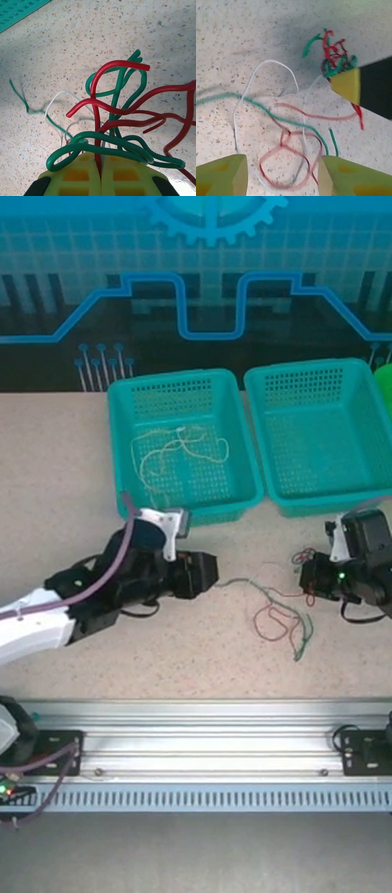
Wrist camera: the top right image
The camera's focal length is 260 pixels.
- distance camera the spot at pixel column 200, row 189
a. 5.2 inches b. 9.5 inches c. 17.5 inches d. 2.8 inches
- d
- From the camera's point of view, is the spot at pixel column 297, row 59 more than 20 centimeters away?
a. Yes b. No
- a
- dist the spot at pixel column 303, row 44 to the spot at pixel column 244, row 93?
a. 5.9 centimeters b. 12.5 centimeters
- b
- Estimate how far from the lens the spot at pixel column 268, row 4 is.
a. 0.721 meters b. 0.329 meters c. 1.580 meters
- b
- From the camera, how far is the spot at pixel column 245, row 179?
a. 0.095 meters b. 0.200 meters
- a
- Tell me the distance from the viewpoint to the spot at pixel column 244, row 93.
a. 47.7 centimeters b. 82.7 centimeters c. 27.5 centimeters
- c
